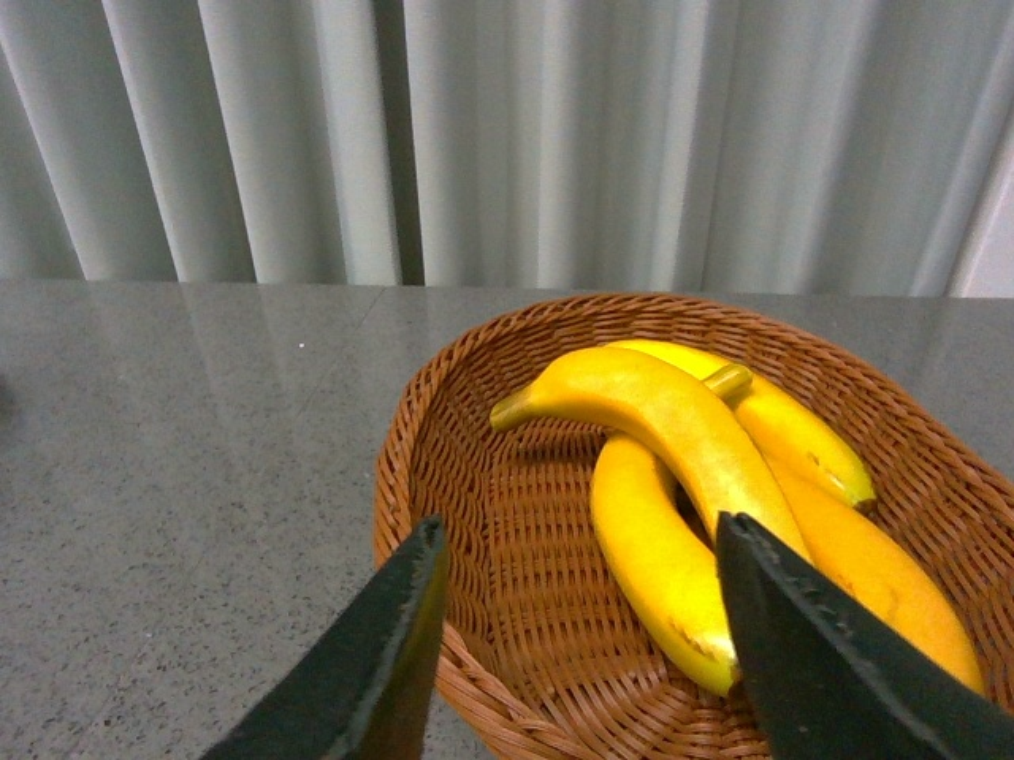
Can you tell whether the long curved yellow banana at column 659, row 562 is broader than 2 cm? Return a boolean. True
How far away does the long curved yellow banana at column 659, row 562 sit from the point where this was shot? Depth: 23.6 cm.
